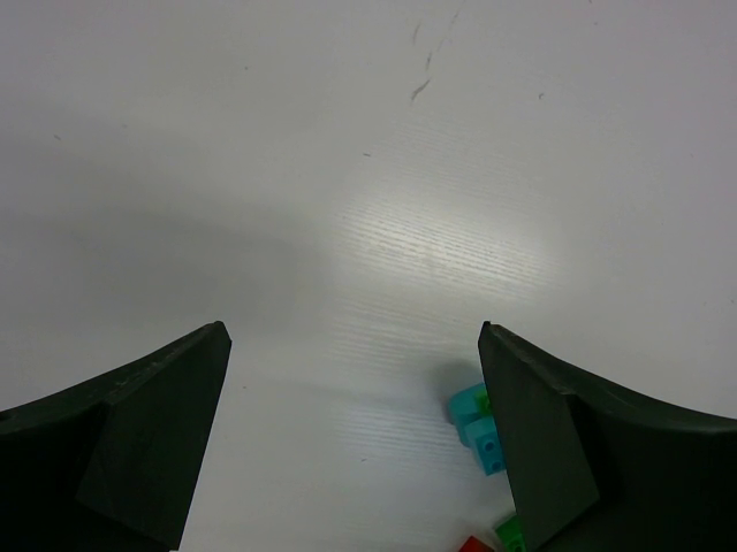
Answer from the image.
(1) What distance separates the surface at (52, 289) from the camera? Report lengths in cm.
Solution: It's 30.4 cm away.
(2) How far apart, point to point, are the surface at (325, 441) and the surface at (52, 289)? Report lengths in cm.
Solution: Straight line: 22.4 cm.
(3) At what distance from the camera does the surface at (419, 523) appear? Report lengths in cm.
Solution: 38.1 cm or so.
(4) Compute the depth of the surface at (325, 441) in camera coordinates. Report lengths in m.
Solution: 0.355 m or so.
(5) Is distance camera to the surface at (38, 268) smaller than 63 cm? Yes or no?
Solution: Yes
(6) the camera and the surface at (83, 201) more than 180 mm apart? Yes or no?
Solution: Yes
